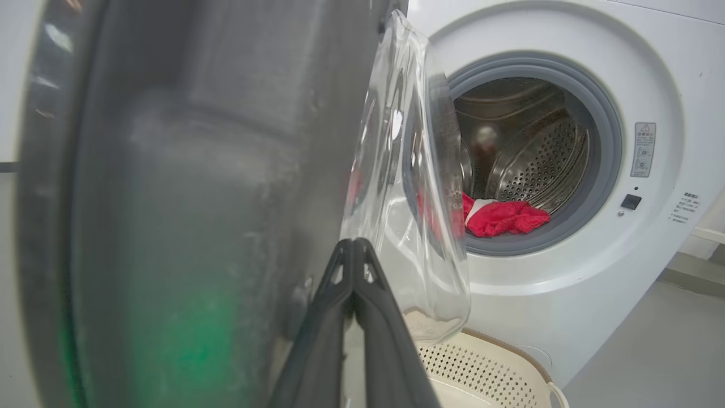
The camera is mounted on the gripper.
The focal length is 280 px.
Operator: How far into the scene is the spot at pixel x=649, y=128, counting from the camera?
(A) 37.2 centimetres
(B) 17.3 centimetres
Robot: A
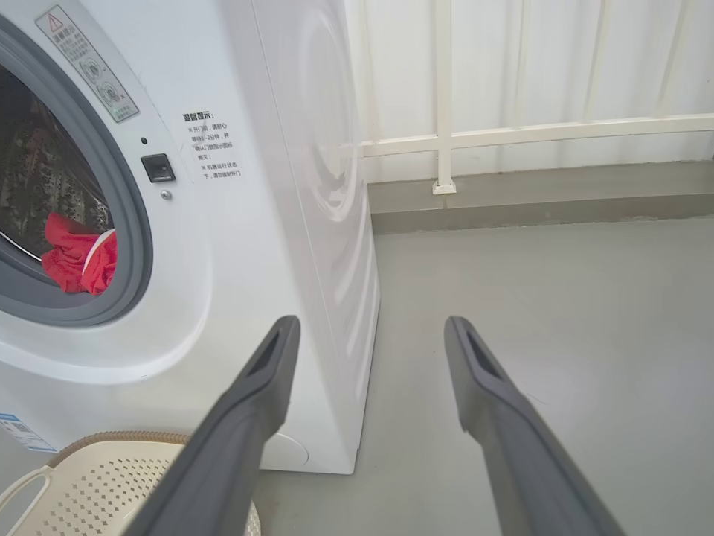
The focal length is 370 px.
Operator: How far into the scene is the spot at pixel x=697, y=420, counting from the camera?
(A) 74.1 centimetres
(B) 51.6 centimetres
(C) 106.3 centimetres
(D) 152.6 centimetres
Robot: B
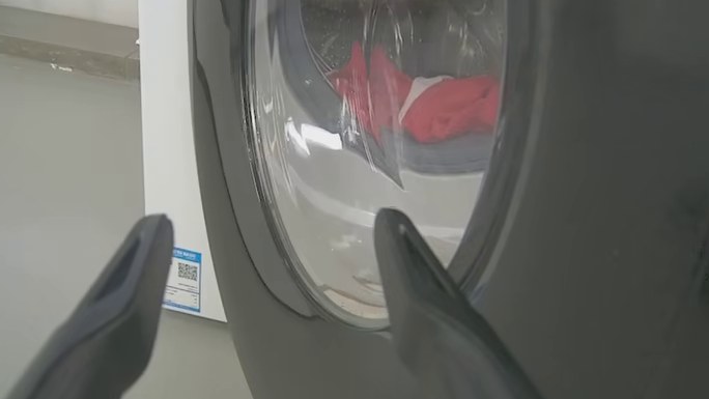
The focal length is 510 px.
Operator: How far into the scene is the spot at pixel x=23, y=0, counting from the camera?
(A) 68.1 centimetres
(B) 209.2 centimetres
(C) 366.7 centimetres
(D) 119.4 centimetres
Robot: D
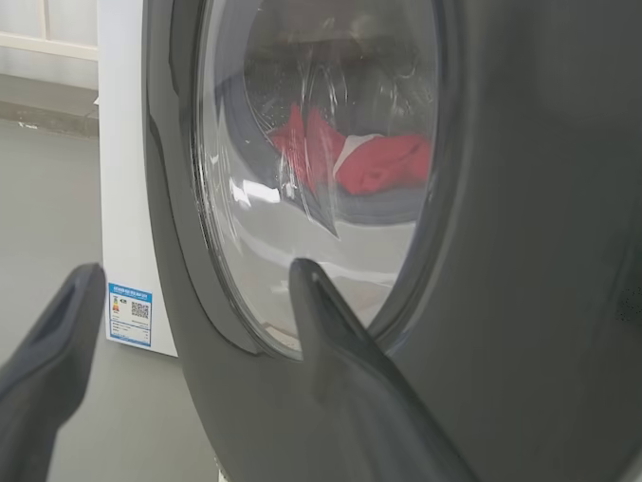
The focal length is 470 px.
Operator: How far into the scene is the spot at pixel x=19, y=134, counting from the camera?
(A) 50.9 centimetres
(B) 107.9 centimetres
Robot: B
